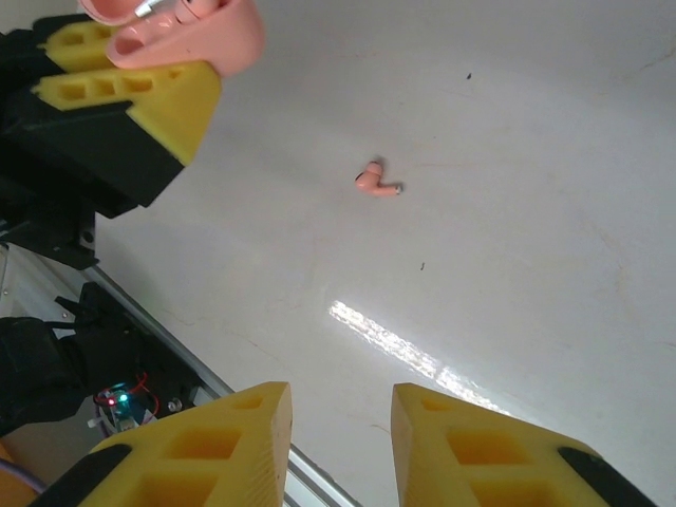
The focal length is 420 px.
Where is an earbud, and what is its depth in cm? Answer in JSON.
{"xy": [367, 182], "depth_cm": 28.6}
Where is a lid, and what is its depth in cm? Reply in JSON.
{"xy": [118, 16], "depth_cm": 15.9}
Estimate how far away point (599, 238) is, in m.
0.23
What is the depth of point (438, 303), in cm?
27.7
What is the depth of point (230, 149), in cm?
36.1
